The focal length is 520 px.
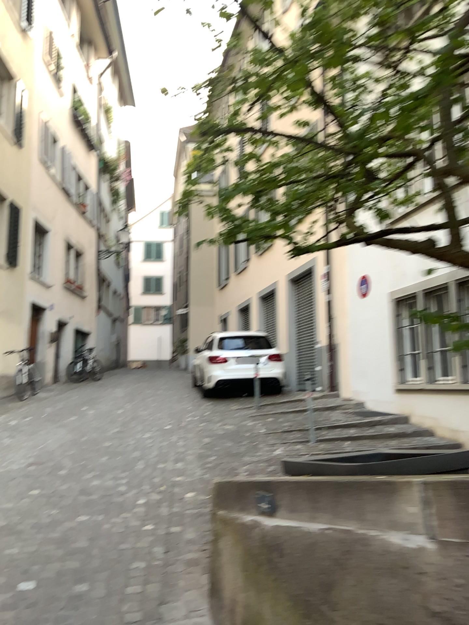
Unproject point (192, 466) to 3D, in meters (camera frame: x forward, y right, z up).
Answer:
(4.97, -0.40, -1.48)

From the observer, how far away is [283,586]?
1.96m

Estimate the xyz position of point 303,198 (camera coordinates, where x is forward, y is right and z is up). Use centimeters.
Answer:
(230, 30, 50)

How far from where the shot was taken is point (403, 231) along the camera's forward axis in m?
2.48

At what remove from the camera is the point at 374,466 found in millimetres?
2227

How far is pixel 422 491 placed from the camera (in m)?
1.38

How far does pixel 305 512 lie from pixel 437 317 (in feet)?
3.27

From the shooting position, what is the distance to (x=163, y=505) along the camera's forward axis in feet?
13.0

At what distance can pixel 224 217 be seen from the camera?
2539 millimetres

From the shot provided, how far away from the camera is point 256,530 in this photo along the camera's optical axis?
7.05 feet

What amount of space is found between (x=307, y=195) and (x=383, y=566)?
1.47 meters

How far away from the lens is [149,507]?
3930 mm

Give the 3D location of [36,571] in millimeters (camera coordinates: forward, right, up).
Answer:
(2959, -1126, -1476)

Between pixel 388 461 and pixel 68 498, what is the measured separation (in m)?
2.85

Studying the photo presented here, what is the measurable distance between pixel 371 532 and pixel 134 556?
6.67 ft

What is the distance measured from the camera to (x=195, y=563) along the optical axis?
2996 mm
